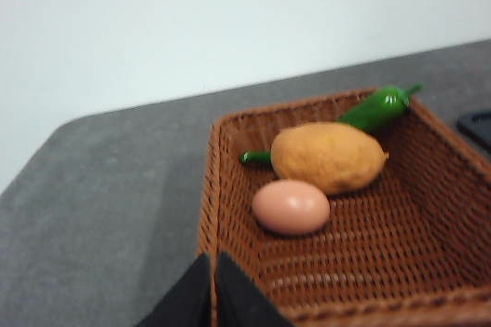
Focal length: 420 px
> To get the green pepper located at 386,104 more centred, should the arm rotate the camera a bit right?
yes
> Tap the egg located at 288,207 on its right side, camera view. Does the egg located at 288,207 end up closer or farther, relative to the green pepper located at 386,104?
farther
